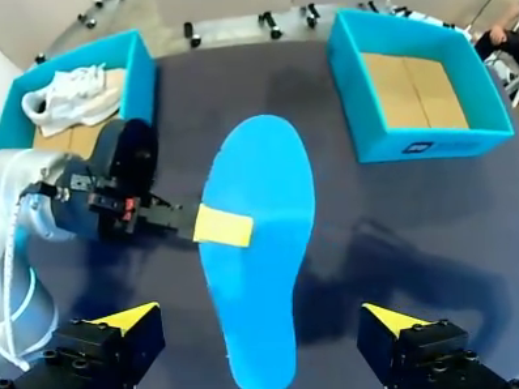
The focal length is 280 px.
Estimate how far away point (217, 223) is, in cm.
19.3
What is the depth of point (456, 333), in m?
0.067
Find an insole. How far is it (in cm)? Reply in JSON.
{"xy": [262, 174], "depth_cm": 21.4}
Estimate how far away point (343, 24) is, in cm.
43.1
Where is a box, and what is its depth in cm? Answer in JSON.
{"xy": [390, 132], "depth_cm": 38.4}
